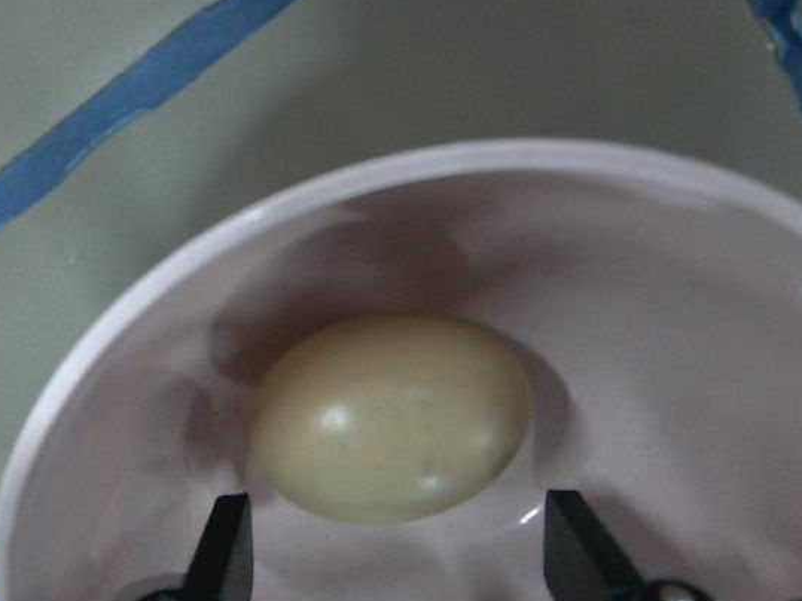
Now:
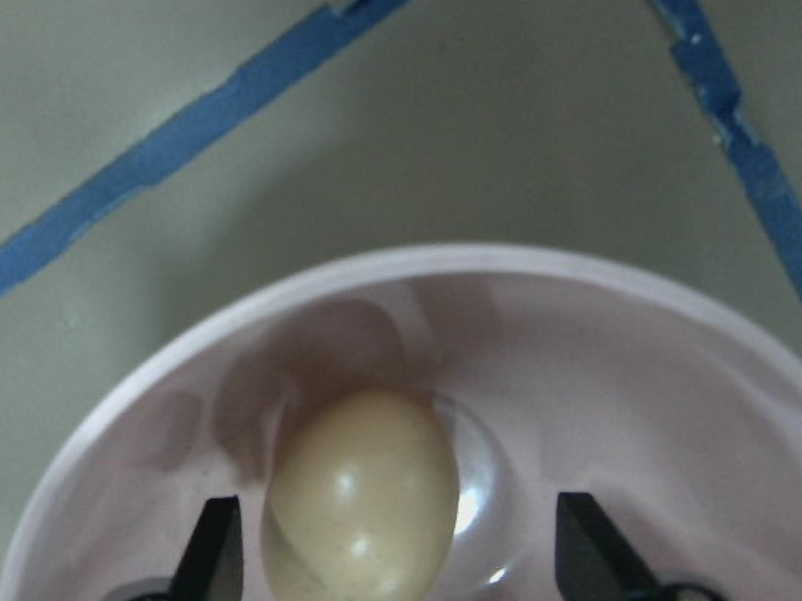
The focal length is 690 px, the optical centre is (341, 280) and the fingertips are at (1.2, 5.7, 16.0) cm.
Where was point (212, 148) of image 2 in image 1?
[216, 66]
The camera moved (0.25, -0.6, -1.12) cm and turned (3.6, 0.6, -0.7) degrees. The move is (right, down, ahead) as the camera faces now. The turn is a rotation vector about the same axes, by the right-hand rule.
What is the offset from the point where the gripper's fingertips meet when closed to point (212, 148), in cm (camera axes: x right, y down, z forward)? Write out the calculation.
In image 1: (216, 66)
Lens distortion: small
With the camera's turn undone = (216, 66) rotated by (-3.6, -0.6, 0.7) degrees = (213, 111)
Shift in y = 111 − 148 = -37 px
Pixels from centre = 111 − 280 = -169 px
Depth = (focal length × move down − pixels from centre × move ahead) / shift = (690 × (-0.6) − (-169) × (-1.12)) / (-37) = (-414 − 189.28) / (-37) = -603.28 / (-37) = 16.3 cm
Right of the camera = (x − centre x) × depth / focal length = (212 − 341) × 16.3 / 690 = -3.0 cm
Down from the camera = (y − centre y) × depth / focal length = (148 − 280) × 16.3 / 690 = -3.1 cm
From the fingertips = (right, down, depth) − fingertips = (-3.0, -3.1, 16.3) − (1.2, 5.7, 16.0) = (-4.2, -8.8, 0.3) cm
Would the fingertips close on that exact spot? no
